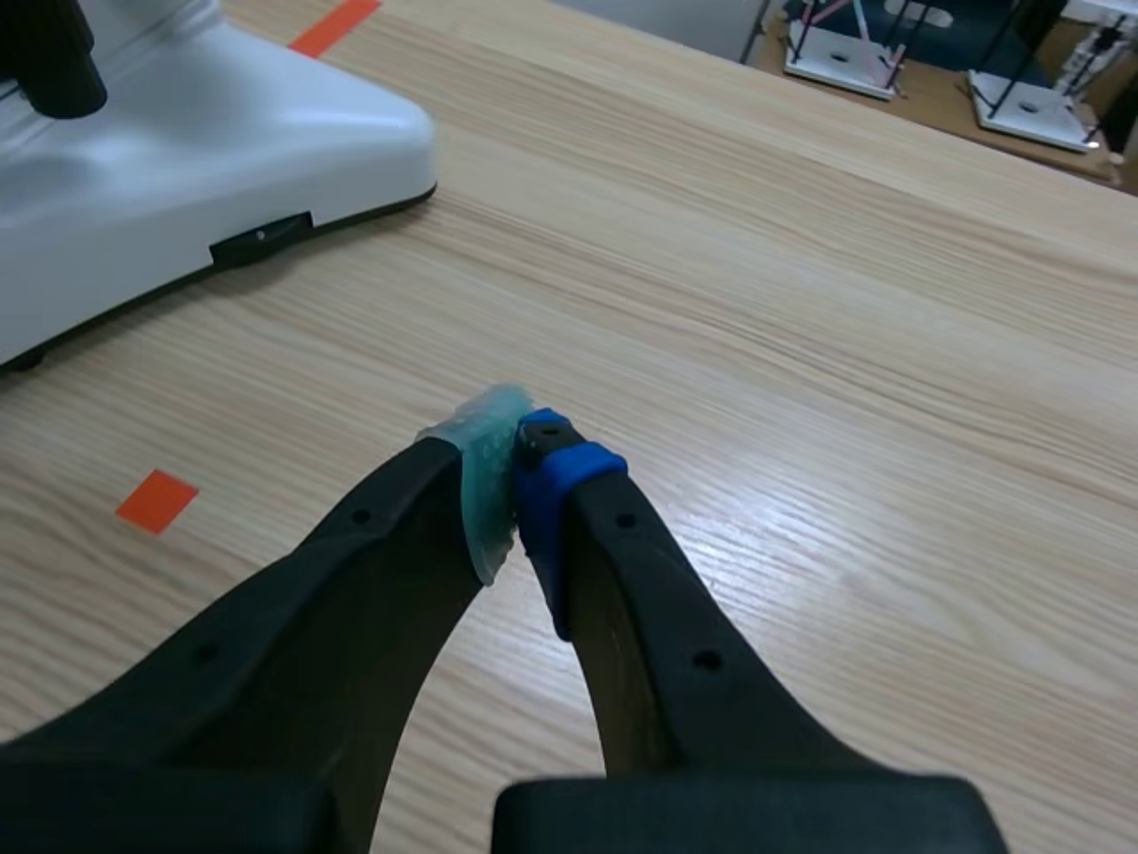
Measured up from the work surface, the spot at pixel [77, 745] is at one hundred seventy millimetres.
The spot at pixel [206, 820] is one hundred eighty-two millimetres above the work surface.
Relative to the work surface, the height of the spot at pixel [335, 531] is one hundred fifty millimetres.
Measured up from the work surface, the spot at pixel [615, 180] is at zero millimetres.
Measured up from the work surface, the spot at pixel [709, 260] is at zero millimetres.
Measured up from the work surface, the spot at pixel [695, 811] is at one hundred eighty-six millimetres.
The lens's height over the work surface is two hundred thirty-four millimetres.
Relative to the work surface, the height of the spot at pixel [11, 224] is sixty millimetres.
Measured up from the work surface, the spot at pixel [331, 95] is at fifty millimetres.
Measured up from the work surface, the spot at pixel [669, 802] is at one hundred eighty-five millimetres.
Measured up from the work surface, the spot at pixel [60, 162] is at sixty-four millimetres.
